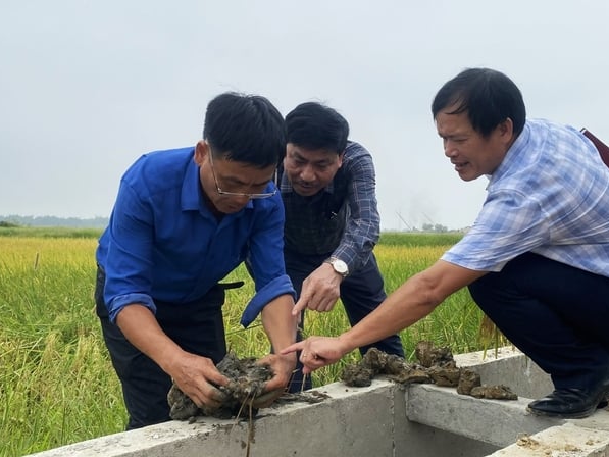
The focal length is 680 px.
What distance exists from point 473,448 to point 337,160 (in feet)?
4.48

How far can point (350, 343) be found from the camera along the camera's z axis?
2.06m

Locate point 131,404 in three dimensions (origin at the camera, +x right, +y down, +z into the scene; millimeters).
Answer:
(-672, 681, 2631)

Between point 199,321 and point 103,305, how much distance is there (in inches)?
14.9

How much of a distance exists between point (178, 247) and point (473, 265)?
39.0 inches

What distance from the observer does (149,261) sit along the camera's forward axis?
86.1 inches

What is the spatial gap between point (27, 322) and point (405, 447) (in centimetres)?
351

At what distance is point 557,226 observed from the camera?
2035 millimetres

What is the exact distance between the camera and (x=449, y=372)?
2593 millimetres

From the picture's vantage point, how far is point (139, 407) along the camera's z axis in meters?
2.60

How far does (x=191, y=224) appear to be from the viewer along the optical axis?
2.28 m

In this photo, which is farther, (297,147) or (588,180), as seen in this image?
(297,147)

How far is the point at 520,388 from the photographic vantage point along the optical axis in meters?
3.18

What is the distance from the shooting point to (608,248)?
2.16 m

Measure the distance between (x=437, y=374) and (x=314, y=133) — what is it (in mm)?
1086

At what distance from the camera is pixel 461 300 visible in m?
4.70

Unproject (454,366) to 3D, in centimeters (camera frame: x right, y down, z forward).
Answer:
(59, 54, 266)

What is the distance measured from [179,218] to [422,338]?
2.54m

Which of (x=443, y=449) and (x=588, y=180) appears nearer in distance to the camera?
(x=588, y=180)

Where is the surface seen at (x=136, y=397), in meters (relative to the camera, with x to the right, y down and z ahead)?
(-0.64, 0.65, 2.60)

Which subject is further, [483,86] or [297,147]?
[297,147]
